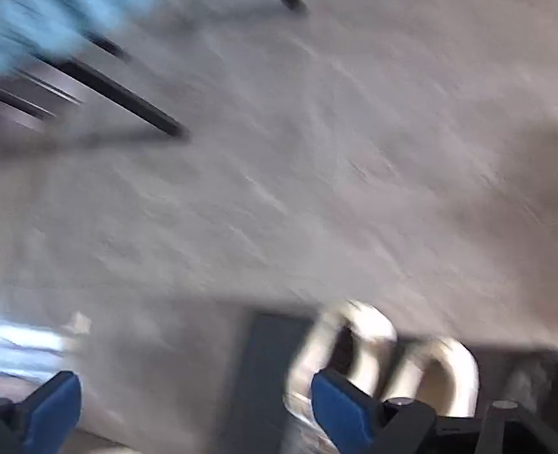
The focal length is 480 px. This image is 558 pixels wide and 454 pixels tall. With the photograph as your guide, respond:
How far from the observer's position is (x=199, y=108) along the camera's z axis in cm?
82.8

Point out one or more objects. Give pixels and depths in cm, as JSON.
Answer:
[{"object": "dark mat", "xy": [252, 382], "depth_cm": 62.3}, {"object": "white sneakers", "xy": [365, 353], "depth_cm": 50.2}]

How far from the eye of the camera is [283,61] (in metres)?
0.772

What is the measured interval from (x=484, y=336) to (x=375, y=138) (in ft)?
0.981

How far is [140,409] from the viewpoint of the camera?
693 mm

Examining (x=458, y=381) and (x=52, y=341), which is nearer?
(x=458, y=381)

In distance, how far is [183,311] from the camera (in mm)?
712

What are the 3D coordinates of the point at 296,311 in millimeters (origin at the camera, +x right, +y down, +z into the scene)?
(24, 110, 629)

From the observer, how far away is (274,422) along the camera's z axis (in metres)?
0.591

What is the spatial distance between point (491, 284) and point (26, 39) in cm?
68.1

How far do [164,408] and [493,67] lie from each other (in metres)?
0.693

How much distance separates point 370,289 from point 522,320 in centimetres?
19.5

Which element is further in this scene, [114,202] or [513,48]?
[114,202]

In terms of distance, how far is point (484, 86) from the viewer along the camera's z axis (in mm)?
599

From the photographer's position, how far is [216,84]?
32.65 inches

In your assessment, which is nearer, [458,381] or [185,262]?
[458,381]

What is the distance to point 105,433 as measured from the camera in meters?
0.710

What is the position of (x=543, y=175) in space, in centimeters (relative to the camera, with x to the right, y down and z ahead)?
(33.0, -7.3, 53.1)
